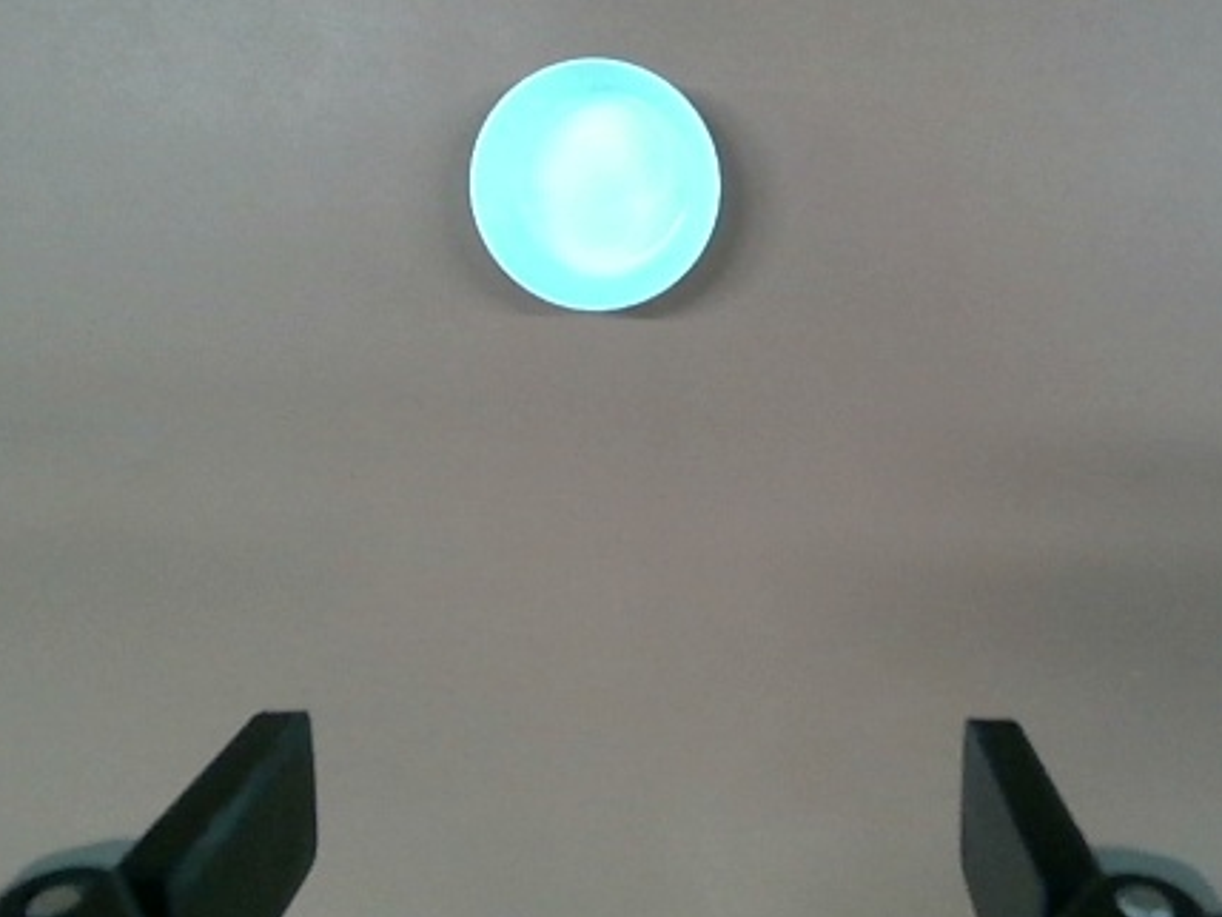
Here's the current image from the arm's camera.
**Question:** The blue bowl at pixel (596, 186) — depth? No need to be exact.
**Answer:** Around 561 mm.

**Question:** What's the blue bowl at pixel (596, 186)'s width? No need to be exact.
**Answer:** Around 122 mm across.

